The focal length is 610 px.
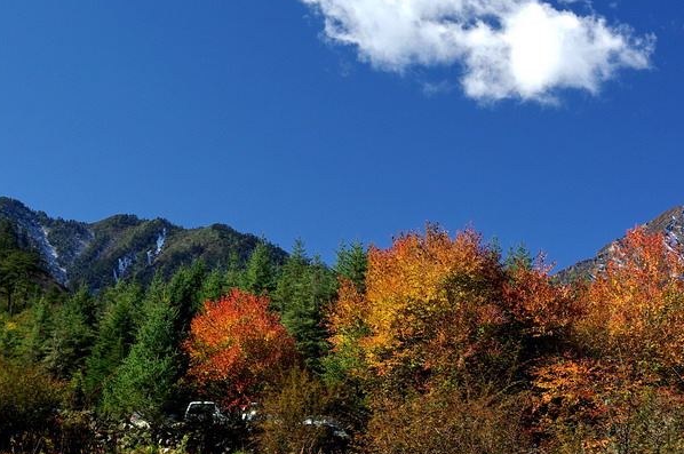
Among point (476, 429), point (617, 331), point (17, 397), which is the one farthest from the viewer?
point (617, 331)

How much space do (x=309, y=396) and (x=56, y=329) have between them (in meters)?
32.1

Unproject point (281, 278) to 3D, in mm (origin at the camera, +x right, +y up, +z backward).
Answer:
(-5223, -4477, -53987)

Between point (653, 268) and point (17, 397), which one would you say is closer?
point (17, 397)

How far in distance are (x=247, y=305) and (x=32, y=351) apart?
20714 millimetres

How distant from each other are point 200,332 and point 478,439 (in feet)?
69.0

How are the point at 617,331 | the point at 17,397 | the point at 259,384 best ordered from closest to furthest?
the point at 17,397
the point at 617,331
the point at 259,384

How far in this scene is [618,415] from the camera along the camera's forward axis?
11.2 m

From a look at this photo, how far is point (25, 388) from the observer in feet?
62.2

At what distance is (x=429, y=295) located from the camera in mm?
26072

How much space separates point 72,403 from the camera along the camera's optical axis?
27.6m

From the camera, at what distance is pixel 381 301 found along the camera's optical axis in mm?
27437

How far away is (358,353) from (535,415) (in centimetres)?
786

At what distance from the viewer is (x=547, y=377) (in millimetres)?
24696

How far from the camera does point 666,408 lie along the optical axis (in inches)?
527

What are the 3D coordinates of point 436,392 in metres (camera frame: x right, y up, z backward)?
(2.64, -4.63, -17.46)

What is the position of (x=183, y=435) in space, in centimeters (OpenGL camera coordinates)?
(-581, -763, -2311)

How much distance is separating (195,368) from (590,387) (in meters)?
19.0

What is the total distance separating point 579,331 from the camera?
88.4ft

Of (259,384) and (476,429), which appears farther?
(259,384)

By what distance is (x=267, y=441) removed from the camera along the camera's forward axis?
63.4 ft

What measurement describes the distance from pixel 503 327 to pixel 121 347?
26199 mm

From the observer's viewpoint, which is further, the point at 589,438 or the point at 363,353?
the point at 363,353
